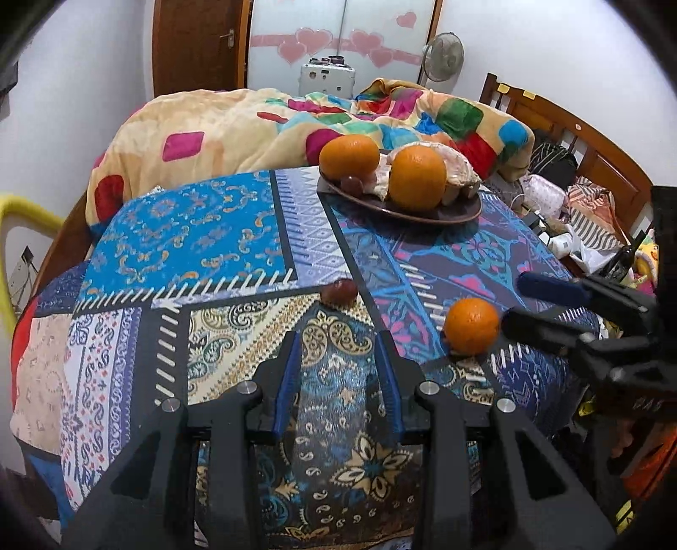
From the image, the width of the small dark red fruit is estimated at 2.5 cm.
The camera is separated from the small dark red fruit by 16.9 cm.
